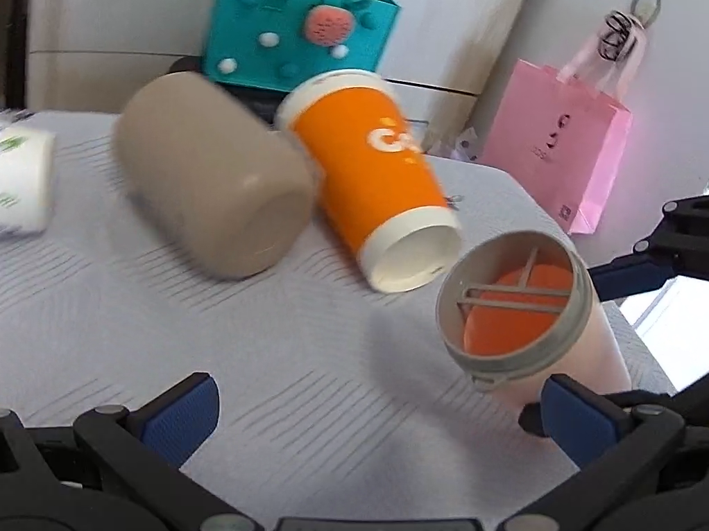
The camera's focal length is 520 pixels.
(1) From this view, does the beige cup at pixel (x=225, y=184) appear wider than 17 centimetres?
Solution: no
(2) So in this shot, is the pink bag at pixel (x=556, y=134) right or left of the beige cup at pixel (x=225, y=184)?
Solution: right
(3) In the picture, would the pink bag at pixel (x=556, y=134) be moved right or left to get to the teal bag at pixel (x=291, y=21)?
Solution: left
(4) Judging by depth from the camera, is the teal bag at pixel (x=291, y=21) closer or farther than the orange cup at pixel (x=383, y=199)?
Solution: farther
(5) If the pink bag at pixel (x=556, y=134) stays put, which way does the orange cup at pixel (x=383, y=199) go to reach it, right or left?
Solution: right
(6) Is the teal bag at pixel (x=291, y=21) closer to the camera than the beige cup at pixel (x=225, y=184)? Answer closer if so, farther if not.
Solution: farther
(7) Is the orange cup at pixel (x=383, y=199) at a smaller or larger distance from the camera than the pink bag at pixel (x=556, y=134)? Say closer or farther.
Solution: closer
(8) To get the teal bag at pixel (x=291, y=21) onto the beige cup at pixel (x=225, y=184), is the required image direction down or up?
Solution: down
